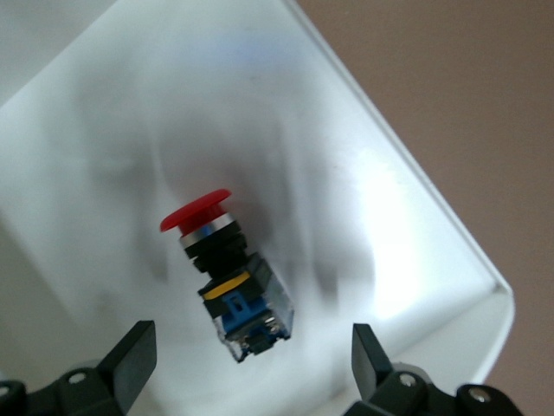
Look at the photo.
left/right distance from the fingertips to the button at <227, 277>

Left 13mm.

